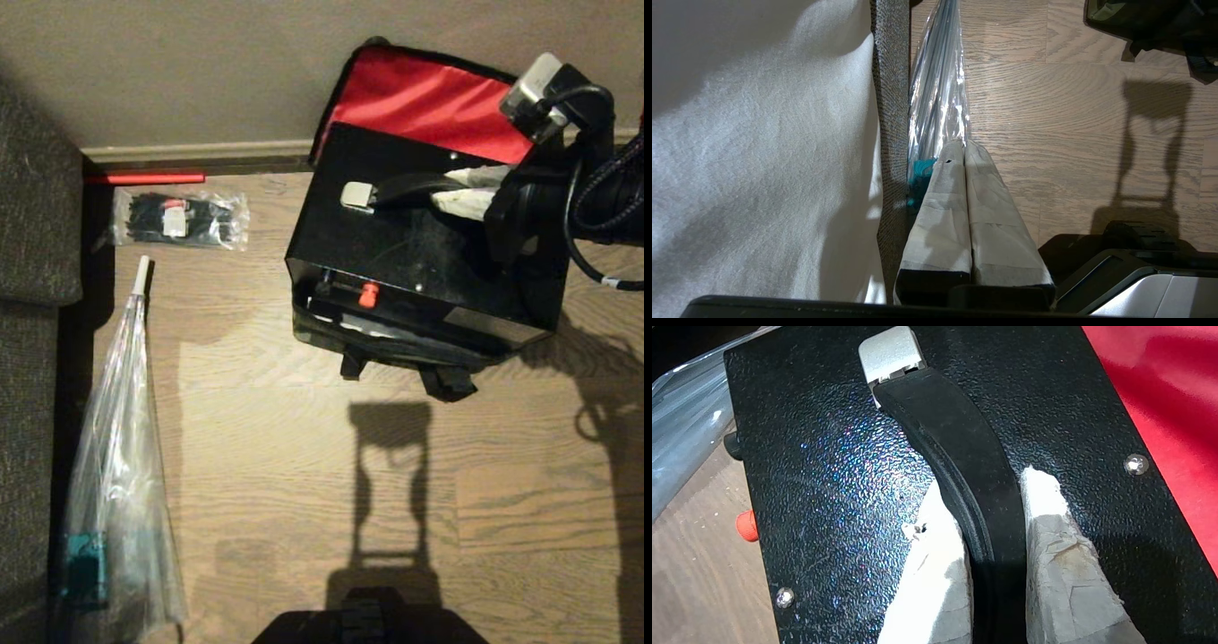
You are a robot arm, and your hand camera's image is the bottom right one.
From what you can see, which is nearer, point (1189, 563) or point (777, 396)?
point (1189, 563)

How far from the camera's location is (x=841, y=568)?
0.154 meters

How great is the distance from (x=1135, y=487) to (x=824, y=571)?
13.2 centimetres

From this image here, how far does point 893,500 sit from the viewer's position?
158 millimetres

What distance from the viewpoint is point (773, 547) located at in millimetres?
163

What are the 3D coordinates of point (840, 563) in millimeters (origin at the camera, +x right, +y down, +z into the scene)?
(-39, 33, 155)

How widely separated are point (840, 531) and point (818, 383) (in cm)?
7.2

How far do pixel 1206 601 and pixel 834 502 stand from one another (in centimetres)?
15.3

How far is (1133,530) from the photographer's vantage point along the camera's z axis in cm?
13.9

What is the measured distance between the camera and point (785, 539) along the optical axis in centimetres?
16.3

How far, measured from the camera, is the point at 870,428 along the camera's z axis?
16.8 centimetres

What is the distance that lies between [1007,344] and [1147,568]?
0.113 metres

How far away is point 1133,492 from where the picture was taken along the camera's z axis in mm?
143

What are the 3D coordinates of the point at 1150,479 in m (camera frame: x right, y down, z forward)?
(0.087, -0.002, 0.144)

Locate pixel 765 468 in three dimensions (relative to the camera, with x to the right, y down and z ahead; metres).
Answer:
(-0.077, -0.007, 0.174)

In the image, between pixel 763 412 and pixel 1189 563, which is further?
pixel 763 412

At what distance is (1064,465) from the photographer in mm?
151

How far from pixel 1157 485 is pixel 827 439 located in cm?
14.2

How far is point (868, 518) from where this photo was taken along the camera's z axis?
6.20 inches
